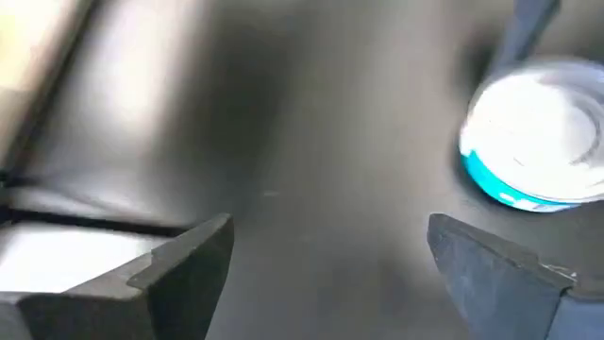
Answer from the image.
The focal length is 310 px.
Give me the range from the camera to the spot at (387, 208).
208 millimeters
Give me the range from the camera to the spot at (401, 85).
227 millimeters
Give me the range from the camera to the spot at (490, 324).
77 millimeters
Give me the range from the camera to the spot at (243, 120).
256 millimeters
Give me the range from the camera to the spot at (520, 24).
173 millimeters
Give me the range from the camera to the spot at (450, 226).
94 millimeters
